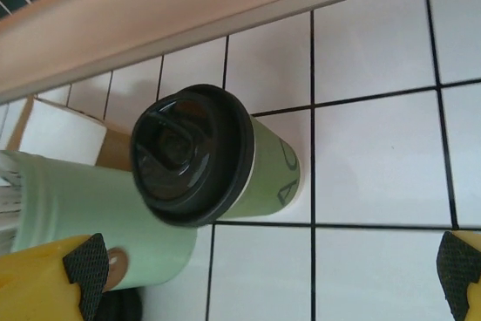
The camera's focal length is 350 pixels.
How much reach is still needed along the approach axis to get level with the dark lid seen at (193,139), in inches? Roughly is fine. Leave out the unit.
4
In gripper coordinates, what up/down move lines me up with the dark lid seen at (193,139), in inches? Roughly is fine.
1 down
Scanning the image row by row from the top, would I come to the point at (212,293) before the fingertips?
No
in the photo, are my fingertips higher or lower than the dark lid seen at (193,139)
Lower
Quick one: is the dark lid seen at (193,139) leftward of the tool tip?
Yes
